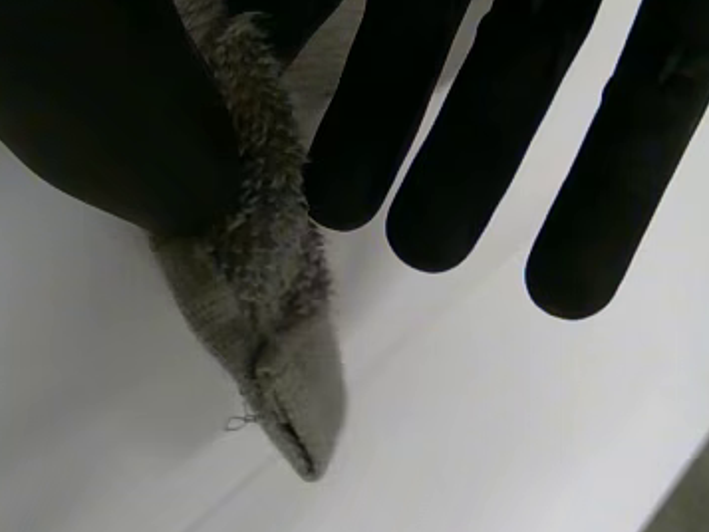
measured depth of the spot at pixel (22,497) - 17.2 cm
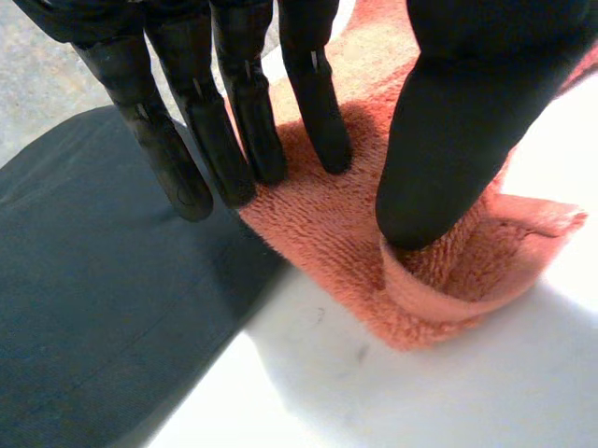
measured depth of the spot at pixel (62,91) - 54.2 cm
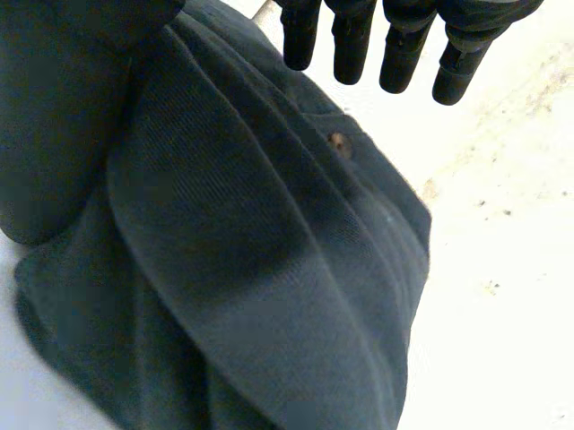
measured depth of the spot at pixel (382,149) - 67.6 cm
